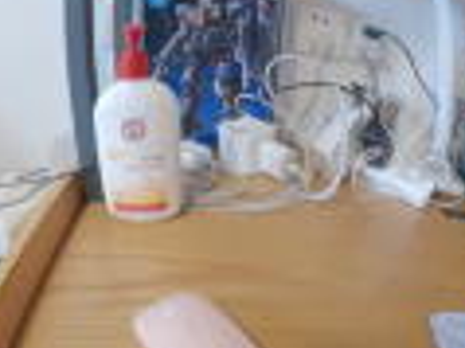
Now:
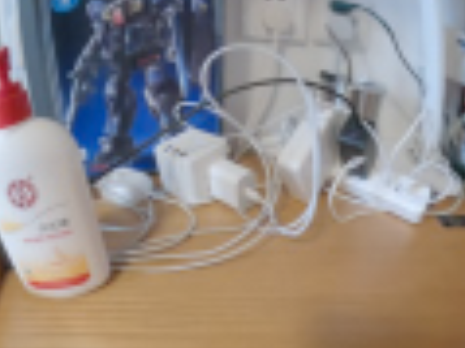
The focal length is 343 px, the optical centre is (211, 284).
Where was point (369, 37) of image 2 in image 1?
[393, 59]
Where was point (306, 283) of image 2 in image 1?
[331, 233]
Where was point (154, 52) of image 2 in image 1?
[225, 52]
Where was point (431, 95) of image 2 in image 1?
[442, 111]
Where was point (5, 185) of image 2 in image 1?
[121, 122]
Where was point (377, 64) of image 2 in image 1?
[398, 82]
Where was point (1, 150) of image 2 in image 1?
[123, 96]
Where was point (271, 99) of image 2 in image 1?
[312, 101]
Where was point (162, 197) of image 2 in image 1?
[220, 165]
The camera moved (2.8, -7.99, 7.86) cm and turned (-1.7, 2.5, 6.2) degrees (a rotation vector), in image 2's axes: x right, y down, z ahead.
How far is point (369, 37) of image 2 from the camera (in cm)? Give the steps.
In image 1: (393, 59)
Lens distortion: too large to triangulate
Depth by eye ≈ 34.4 cm
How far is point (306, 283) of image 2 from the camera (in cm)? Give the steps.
In image 1: (331, 233)
Lens distortion: too large to triangulate
Depth by eye ≈ 28.6 cm
